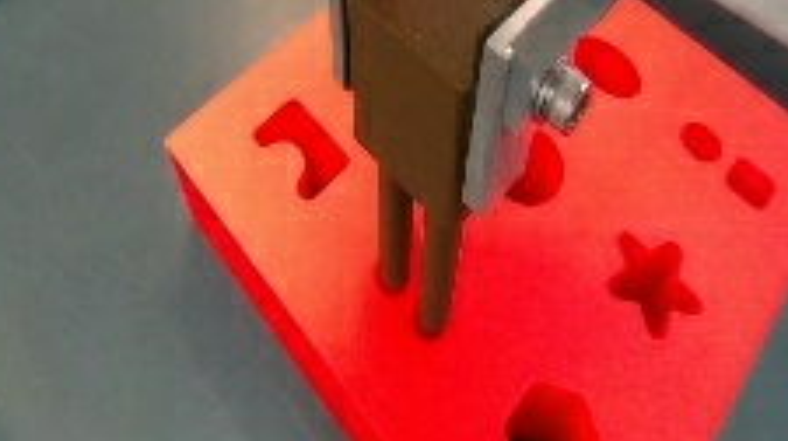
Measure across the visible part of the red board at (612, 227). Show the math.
Actual span ≈ 24.0 cm
Edge pixels: (340, 422), (779, 109)
Apparent span = √((779 - 340)² + (422 - 109)²) = 539 px
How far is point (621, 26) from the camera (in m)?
0.291
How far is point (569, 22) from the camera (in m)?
0.101
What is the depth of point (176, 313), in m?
0.269
